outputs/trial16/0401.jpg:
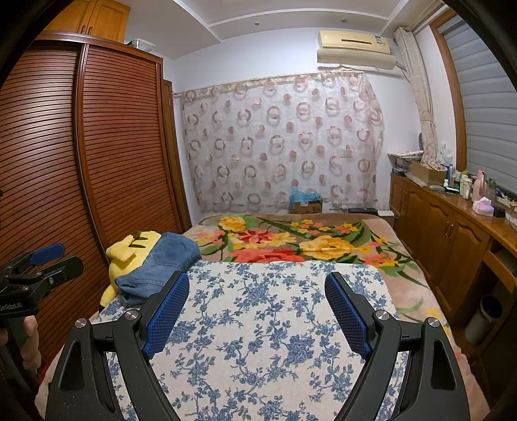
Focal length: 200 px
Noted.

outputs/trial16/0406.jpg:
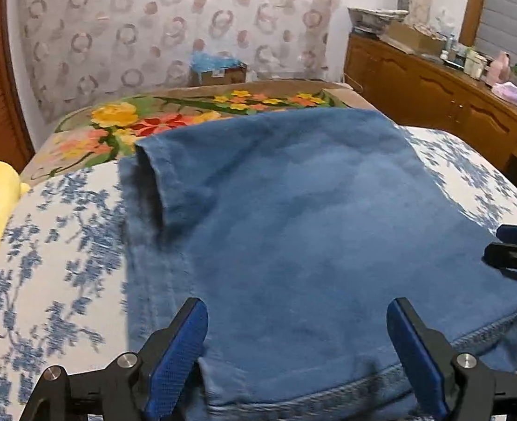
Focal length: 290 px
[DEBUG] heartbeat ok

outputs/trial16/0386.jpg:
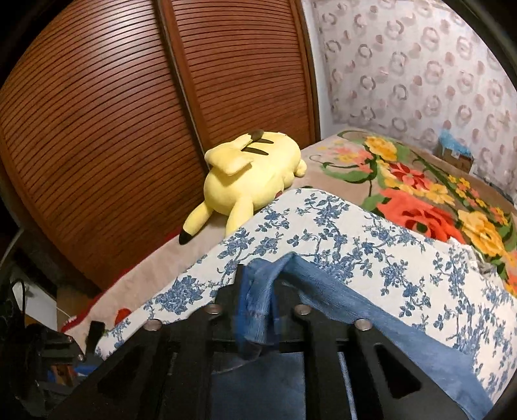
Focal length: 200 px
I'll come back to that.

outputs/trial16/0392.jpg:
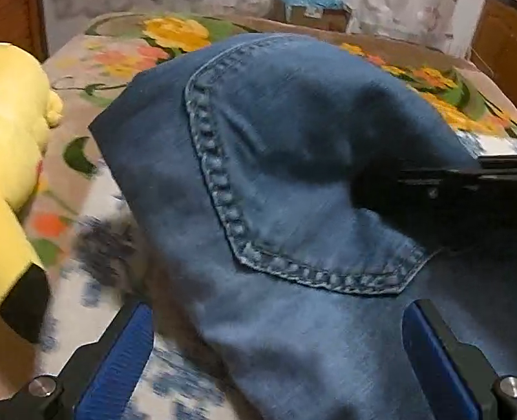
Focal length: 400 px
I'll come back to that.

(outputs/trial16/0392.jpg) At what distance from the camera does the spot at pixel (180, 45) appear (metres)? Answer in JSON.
{"answer_m": 1.01}
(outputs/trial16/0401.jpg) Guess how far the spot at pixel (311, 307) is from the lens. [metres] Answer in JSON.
{"answer_m": 0.40}
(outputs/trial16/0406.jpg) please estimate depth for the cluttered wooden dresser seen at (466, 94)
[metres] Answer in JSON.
{"answer_m": 1.04}
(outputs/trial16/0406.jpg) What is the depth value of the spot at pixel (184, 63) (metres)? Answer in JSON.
{"answer_m": 1.66}
